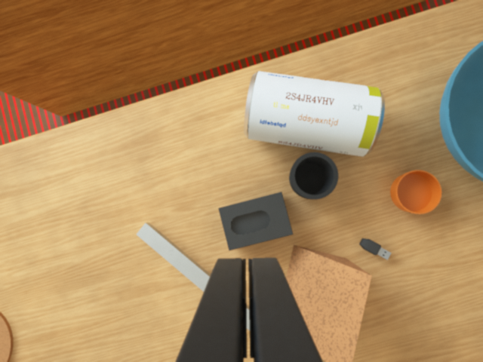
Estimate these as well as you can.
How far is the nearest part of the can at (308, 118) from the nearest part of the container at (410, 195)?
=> Around 42 millimeters
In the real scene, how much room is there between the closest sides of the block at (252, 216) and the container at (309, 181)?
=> Around 11 millimeters
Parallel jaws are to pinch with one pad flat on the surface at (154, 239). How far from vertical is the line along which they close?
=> Around 0 deg
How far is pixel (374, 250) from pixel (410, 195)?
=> Around 67 millimeters
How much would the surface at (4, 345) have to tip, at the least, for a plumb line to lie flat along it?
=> Around 90 deg
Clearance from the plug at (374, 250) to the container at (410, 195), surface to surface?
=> Around 42 millimeters
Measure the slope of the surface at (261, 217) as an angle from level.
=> Around 0 deg
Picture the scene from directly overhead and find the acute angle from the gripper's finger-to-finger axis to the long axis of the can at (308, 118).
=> Around 10 deg
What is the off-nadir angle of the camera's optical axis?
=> Around 6 deg
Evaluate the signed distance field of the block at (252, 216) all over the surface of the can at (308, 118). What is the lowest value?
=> Around 46 millimeters
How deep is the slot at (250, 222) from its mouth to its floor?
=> Around 4 millimeters
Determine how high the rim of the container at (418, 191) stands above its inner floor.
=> Around 15 millimeters
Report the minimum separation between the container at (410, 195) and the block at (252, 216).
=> Around 108 millimeters
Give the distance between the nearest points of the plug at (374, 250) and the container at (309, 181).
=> Around 61 millimeters
